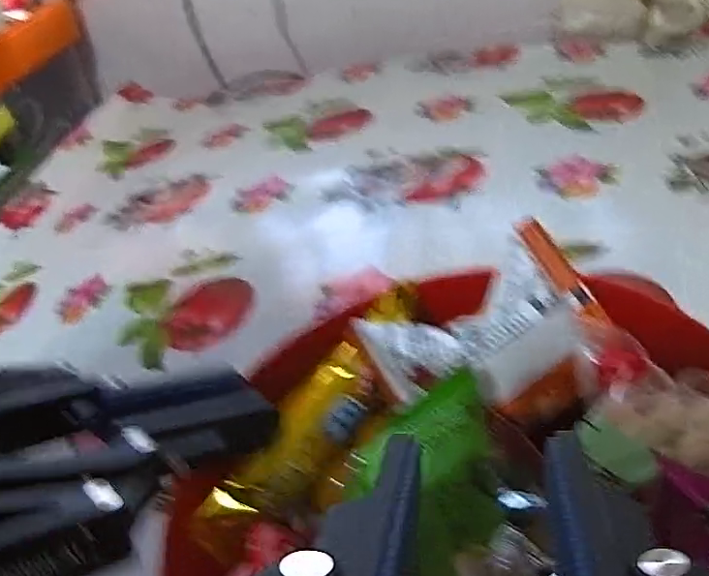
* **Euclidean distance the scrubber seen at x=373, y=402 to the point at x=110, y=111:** Scrubber not visible
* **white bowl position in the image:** Not in this picture
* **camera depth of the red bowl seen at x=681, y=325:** 19.5 cm
